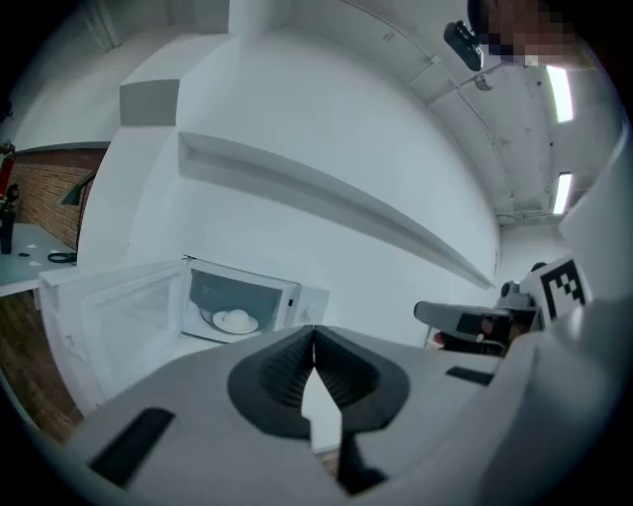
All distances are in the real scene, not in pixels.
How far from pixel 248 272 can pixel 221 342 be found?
0.251m

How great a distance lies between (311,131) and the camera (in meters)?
0.561

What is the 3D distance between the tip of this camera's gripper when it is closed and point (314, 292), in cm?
34.0

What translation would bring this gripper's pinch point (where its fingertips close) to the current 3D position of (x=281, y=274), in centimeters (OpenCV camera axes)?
(-18.1, 5.0, 58.9)

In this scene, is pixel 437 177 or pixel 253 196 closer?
pixel 253 196

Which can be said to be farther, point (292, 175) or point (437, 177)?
point (437, 177)

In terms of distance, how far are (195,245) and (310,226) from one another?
55.1cm

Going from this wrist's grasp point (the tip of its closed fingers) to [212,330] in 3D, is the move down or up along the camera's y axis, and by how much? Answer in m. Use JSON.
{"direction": "down", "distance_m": 0.185}

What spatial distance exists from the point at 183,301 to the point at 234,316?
167 millimetres

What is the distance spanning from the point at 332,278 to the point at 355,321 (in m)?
0.333

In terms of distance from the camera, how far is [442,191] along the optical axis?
0.925 meters

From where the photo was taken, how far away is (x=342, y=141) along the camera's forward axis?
0.615 m

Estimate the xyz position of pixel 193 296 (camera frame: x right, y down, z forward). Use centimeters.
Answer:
(-41.6, 14.9, 40.5)

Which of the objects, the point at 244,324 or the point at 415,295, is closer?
the point at 244,324

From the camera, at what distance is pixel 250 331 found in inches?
17.01

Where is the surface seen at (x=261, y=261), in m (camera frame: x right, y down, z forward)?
(-0.259, 0.040, 0.666)

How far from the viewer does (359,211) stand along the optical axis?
2.736 feet

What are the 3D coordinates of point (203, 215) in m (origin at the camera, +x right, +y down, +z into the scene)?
(-0.517, -0.167, 0.571)

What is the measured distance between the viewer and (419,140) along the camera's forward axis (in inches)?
33.26

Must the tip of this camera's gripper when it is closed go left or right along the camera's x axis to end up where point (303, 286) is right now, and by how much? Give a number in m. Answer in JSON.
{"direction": "left", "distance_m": 0.050}

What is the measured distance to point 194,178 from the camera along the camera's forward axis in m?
0.544

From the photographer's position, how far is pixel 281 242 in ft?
2.279

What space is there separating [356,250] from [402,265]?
1.349 feet

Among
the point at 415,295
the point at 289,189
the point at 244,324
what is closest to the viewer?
the point at 244,324

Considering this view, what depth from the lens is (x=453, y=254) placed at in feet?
3.753

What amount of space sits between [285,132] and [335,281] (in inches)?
29.74

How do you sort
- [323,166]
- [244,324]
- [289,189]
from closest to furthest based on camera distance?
1. [244,324]
2. [323,166]
3. [289,189]
